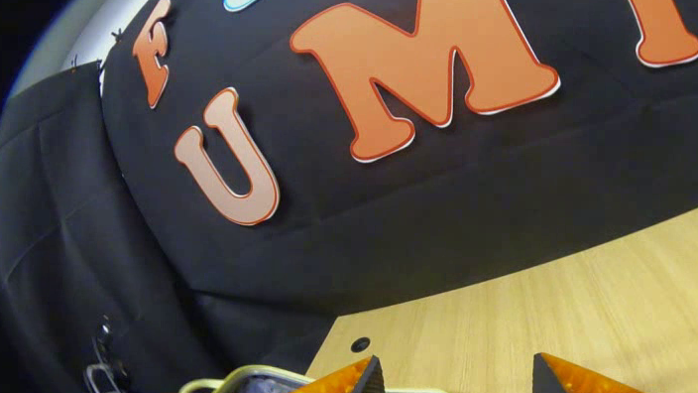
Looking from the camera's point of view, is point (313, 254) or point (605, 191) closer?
point (605, 191)

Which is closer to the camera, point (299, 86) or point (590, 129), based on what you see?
point (590, 129)

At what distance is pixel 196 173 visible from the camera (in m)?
0.69

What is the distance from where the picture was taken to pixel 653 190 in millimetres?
386

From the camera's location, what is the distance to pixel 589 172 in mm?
425

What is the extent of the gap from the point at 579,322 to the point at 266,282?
0.72m

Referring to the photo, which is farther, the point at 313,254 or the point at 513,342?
the point at 313,254

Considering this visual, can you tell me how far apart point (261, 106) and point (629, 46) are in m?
0.64

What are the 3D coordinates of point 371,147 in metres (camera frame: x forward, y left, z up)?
(0.533, -0.035, 0.094)

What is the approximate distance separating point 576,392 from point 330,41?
0.55 meters

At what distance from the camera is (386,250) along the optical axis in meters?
0.64

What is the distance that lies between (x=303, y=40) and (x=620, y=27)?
0.51 m

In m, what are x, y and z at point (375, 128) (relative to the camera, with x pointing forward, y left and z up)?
(0.514, -0.039, 0.126)

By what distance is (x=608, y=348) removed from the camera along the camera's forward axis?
29.0 cm

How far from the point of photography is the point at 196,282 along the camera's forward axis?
86.8cm

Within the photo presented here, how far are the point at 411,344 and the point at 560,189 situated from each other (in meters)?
0.45

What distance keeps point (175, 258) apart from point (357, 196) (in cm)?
63.2

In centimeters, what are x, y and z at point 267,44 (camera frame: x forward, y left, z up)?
(50.3, 16.8, 30.5)

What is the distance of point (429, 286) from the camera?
0.66 m

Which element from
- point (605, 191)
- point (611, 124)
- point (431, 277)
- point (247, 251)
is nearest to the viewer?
point (611, 124)

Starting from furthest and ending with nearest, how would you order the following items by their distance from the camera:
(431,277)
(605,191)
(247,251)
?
(247,251), (431,277), (605,191)

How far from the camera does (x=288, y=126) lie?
1.853 ft

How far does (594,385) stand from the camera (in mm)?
75
